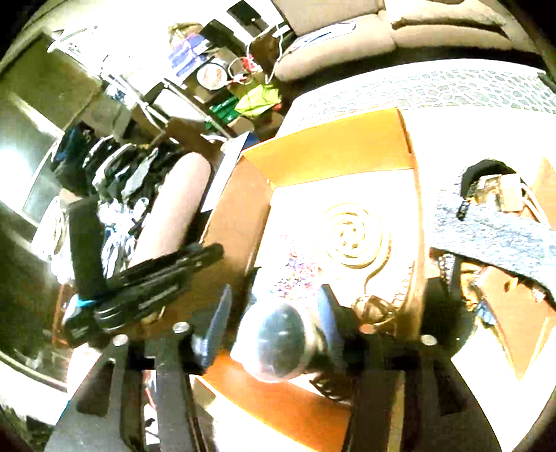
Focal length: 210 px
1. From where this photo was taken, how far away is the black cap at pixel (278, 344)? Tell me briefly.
Around 16.0 cm.
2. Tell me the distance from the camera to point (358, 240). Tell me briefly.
Roughly 19.5 cm from the viewpoint.
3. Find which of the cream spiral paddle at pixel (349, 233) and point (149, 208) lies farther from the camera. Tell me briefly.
Point (149, 208), by depth.
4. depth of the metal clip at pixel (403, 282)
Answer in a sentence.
The camera is 17.8 cm from the metal clip at pixel (403, 282).
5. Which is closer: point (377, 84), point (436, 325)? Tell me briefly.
Should be point (436, 325).
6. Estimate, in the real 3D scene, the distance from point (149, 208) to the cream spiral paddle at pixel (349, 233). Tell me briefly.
Close to 78.7 cm.
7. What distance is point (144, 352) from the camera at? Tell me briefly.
Maybe 6.4 cm.
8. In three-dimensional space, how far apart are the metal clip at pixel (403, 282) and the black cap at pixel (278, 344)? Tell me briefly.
Somewhere around 13.2 cm.
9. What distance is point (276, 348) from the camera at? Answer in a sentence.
It's 15.9 cm away.
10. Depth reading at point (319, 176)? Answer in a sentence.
It's 30.1 cm away.
